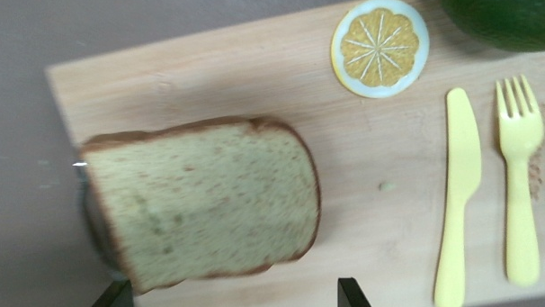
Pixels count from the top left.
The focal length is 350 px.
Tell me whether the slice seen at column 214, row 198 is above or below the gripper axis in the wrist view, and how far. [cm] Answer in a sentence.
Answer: Relative to where the jaws point in the wrist view, the slice seen at column 214, row 198 is 2.4 centimetres up.
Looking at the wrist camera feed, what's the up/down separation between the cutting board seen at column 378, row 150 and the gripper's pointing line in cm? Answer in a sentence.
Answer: In the end effector frame, the vertical misalignment between the approach axis and the cutting board is 5.5 centimetres up.
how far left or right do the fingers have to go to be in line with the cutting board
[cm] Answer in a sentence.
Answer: To line the gripper up with the cutting board, it needs to move 9.2 centimetres to the right.
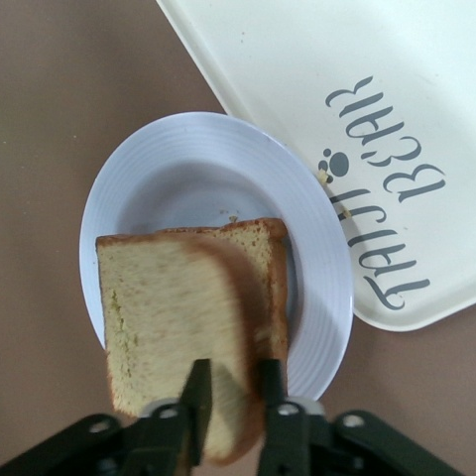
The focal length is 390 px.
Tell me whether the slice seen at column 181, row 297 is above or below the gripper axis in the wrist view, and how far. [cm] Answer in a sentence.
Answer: Relative to where the jaws point in the wrist view, the slice seen at column 181, row 297 is 2.9 centimetres up.
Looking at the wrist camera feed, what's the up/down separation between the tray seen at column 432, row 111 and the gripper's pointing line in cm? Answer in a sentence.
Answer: In the end effector frame, the vertical misalignment between the approach axis and the tray seen at column 432, row 111 is 12.4 centimetres up.
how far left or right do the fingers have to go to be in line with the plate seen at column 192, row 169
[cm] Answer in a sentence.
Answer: To line the gripper up with the plate seen at column 192, row 169, it needs to move 3.6 centimetres to the left.
